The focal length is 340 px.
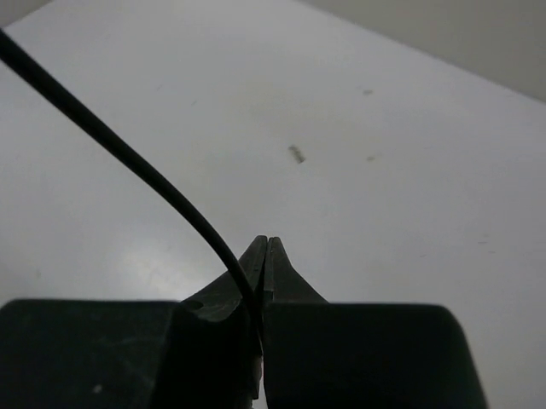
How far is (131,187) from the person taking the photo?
415mm

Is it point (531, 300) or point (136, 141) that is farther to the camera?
point (136, 141)

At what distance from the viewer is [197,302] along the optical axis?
7.7 cm

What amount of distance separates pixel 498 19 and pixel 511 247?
1.088 ft

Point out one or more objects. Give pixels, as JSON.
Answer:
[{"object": "cable", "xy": [128, 152]}]

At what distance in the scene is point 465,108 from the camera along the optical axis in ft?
1.665

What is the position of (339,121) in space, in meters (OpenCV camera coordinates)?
(0.086, -0.116, 0.483)

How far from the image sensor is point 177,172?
1.408 feet

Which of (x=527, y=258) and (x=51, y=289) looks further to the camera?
(x=527, y=258)

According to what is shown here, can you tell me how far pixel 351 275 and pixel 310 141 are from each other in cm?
19.1

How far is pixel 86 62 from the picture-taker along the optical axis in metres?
0.516

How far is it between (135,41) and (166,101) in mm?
152

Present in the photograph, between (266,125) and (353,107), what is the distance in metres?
0.135

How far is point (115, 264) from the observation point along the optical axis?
0.368 meters

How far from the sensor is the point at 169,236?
38.8 centimetres

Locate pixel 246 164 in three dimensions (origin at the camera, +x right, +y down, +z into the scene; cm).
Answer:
(-4.4, -5.0, 44.0)

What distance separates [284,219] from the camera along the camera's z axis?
405mm

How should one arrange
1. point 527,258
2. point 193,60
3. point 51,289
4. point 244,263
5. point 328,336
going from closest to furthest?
point 328,336 → point 244,263 → point 51,289 → point 527,258 → point 193,60
